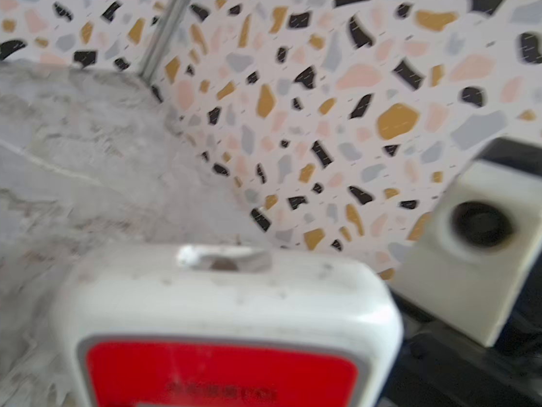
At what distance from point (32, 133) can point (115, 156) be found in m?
0.126

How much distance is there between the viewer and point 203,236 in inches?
21.99

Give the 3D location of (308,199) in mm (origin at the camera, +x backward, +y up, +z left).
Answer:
(-735, 4, -72)

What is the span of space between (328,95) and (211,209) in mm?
303

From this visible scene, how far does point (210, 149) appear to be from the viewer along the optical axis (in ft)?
2.599

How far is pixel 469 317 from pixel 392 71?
557 mm

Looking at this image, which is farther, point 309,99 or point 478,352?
point 309,99

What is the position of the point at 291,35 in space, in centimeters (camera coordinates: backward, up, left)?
(-68.4, 29.6, -2.9)

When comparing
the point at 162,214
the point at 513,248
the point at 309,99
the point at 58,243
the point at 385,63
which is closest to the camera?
the point at 513,248

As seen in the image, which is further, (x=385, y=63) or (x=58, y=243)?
(x=385, y=63)

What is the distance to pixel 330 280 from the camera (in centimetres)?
5.4

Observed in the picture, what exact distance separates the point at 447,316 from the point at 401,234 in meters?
0.545

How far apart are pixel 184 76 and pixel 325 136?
357 mm

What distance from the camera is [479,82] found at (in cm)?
60.9

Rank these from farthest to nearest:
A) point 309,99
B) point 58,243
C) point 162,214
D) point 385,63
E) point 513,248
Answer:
point 309,99 > point 385,63 > point 162,214 > point 58,243 > point 513,248

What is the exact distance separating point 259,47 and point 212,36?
4.45 inches

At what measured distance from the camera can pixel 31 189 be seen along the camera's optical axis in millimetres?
381

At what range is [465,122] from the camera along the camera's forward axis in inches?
24.55

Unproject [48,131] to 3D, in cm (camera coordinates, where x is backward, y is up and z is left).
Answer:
(-46.1, 10.4, 34.2)

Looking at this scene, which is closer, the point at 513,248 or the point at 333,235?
the point at 513,248

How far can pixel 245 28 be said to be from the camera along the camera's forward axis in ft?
2.330

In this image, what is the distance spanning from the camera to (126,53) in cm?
72.2

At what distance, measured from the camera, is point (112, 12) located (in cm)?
63.0
